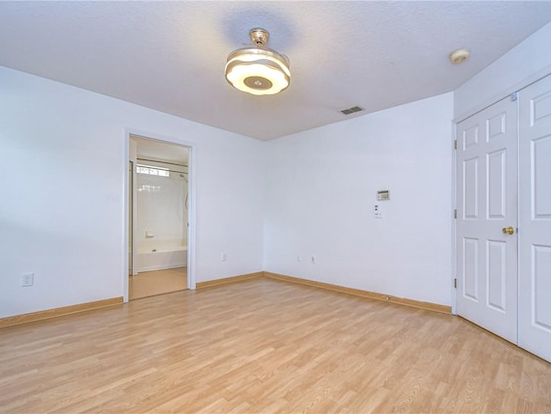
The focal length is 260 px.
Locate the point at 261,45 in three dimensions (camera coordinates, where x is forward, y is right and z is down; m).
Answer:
(2.15, -0.11, -1.31)

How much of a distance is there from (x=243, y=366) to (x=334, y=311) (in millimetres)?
1468

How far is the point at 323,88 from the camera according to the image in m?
2.99

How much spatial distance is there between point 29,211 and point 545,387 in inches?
181

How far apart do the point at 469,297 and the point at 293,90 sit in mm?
2941

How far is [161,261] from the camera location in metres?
5.91

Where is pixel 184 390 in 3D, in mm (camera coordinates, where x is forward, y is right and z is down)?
(1650, -550, 1120)

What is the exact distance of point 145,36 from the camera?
2211 mm

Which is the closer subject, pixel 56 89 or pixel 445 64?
pixel 445 64

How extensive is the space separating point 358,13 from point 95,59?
7.86 feet

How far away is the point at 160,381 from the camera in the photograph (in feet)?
5.74

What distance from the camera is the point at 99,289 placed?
10.8ft

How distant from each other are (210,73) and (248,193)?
2.52 meters

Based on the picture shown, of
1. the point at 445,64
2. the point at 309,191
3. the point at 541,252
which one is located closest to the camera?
the point at 541,252

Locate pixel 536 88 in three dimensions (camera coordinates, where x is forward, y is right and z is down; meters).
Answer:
(1.99, 2.08, -0.94)

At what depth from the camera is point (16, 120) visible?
286 centimetres

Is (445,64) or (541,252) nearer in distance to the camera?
(541,252)

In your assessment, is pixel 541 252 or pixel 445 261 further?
pixel 445 261

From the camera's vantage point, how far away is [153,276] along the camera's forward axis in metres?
5.11

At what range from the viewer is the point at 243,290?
4.07 metres

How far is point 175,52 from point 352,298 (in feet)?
11.3

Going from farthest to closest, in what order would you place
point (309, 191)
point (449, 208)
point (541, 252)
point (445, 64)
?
point (309, 191), point (449, 208), point (445, 64), point (541, 252)

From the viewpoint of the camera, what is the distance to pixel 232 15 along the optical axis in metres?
1.93
